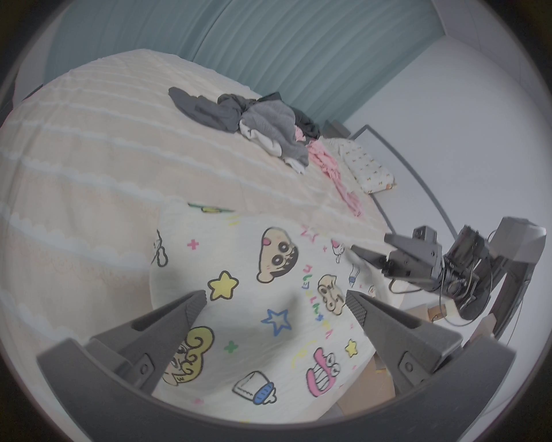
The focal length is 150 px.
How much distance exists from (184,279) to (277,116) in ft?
1.356

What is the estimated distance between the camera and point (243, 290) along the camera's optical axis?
0.338 ft

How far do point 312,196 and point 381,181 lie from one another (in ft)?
3.371

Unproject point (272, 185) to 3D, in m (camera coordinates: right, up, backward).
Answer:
(-0.005, 0.071, -0.292)

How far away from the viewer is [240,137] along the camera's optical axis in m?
0.325

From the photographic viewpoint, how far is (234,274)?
0.103m

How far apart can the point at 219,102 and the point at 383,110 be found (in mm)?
1761

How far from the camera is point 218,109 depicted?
264mm

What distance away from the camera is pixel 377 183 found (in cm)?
101.2

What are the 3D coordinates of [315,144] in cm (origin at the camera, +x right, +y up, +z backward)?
(17.6, 33.3, -59.6)

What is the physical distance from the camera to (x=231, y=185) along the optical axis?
222 mm

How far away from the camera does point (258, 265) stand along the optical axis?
116mm

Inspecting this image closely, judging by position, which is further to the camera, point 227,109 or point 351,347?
point 227,109

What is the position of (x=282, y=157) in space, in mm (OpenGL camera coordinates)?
(18, 170, -379)

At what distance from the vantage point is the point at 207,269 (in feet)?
0.315

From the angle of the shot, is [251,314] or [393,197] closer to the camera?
[251,314]

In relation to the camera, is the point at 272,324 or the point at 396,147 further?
the point at 396,147

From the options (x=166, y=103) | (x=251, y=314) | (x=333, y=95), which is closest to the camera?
(x=251, y=314)

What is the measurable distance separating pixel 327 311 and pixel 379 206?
132.6cm

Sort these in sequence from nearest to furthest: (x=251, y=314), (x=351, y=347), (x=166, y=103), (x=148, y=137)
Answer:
(x=251, y=314), (x=351, y=347), (x=148, y=137), (x=166, y=103)

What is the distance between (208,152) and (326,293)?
0.270 meters

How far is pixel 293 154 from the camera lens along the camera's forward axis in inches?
14.57

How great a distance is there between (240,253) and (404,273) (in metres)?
0.226
